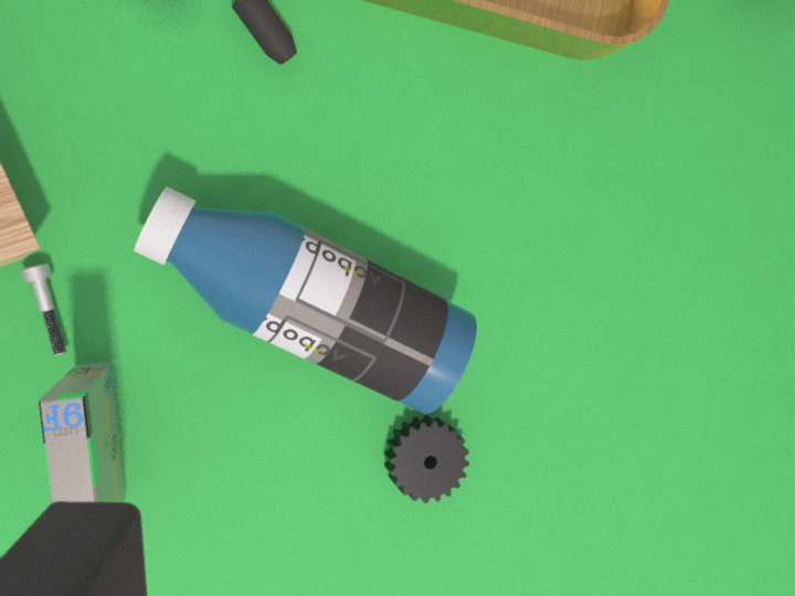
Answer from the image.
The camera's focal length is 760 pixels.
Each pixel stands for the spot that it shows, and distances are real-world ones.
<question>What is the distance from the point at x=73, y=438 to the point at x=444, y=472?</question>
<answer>174 millimeters</answer>
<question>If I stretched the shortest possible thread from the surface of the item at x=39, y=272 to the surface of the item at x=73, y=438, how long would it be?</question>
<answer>7 millimeters</answer>
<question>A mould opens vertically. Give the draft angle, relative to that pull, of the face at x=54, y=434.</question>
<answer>90 deg</answer>
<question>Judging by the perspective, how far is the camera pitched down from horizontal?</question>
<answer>75 deg</answer>
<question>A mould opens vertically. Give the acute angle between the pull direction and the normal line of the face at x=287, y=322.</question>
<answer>32 deg</answer>
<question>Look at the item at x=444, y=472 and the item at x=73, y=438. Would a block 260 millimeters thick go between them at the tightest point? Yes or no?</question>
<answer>no</answer>
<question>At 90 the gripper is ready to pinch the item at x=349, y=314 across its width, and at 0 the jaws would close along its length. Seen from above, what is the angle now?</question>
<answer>26 deg</answer>
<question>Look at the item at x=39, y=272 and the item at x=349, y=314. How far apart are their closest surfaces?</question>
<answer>40 millimeters</answer>
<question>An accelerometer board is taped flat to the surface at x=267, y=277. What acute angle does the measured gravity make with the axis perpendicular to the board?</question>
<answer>2 deg</answer>
